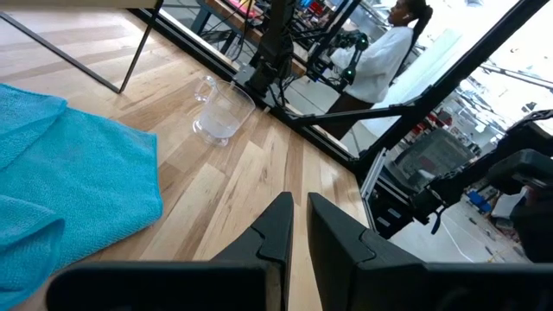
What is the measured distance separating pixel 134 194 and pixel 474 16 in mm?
4748

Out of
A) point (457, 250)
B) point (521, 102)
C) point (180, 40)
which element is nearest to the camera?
point (180, 40)

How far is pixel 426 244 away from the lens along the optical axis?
9.299 ft

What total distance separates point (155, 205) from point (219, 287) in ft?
0.911

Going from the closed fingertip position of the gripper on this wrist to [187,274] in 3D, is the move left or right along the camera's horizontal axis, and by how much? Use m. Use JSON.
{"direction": "left", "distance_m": 0.021}

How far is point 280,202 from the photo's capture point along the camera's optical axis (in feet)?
0.309

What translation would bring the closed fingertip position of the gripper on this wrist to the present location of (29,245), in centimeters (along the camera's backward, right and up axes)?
(-7.5, -17.6, -3.9)

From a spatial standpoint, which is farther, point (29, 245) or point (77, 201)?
point (77, 201)

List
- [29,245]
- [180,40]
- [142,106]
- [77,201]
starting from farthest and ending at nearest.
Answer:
[180,40]
[142,106]
[77,201]
[29,245]

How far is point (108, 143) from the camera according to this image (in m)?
0.316

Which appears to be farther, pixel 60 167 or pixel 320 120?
pixel 320 120

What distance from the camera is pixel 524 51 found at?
3.660 metres

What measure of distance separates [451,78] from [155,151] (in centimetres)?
65.2

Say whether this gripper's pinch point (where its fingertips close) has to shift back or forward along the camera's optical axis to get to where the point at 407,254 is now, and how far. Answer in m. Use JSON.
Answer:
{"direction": "back", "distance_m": 0.048}

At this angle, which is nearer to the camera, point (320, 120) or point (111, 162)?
point (111, 162)

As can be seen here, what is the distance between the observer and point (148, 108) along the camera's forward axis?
425 millimetres

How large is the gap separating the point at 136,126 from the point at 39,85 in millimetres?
111

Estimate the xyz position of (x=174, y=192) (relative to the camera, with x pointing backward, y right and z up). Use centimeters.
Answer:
(-32.8, -12.2, -4.0)

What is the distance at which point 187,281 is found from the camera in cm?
3.5

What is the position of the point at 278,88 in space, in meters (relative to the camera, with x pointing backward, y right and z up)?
(-0.787, 0.001, 0.195)

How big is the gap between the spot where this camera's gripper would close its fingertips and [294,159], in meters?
0.505

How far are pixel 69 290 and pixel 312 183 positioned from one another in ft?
1.815

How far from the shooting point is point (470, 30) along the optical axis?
3675 mm

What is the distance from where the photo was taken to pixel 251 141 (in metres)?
0.551

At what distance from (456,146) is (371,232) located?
11.705 feet

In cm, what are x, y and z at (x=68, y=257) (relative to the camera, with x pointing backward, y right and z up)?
(-20.5, -15.6, -7.4)

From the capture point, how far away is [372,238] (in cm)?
6.9
